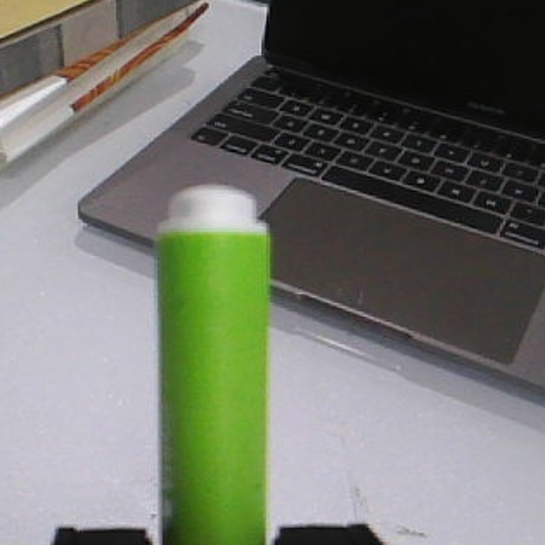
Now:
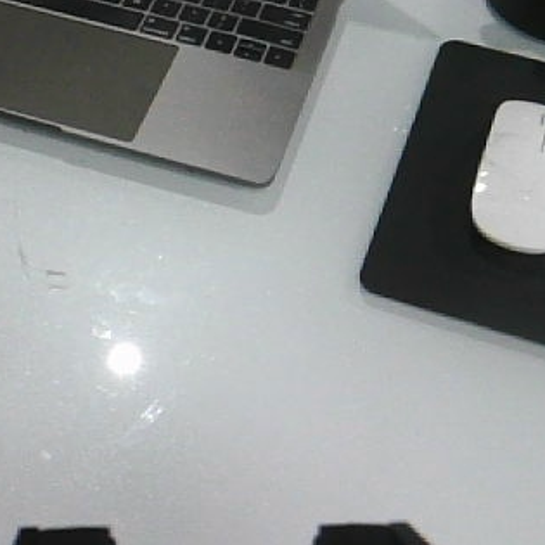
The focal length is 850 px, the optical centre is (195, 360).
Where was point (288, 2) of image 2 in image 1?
out of view
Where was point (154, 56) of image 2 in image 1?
[527, 267]
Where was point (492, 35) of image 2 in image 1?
out of view
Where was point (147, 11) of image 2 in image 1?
[507, 215]
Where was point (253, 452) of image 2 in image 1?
out of view
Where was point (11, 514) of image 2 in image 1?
out of view
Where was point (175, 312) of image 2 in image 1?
out of view
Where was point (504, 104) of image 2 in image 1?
out of view
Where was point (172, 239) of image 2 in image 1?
out of view
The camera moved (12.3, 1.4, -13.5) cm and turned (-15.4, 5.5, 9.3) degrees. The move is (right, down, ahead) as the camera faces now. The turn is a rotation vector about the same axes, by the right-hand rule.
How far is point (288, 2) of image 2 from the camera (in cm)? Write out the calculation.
Match in image 1: out of view, so can't triangulate
Estimated depth ≈ 54.8 cm
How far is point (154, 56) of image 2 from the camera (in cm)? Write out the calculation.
Match in image 1: (527, 267)
Lens distortion: small
With the camera's turn undone = (527, 267) rotated by (15.4, -5.5, -9.3) degrees = (418, -19)
Parallax in x = 418 - 154 = 264 px
Pixels from centre = 418 - 195 = 223 px
Depth = (focal length · move right - pixels from centre · move ahead) / parallax = (850 · 12.3 - 223 · (-13.5)) / 264 = (10455 - (-3010.5)) / 264 = 13465.5 / 264 = 51.0 cm
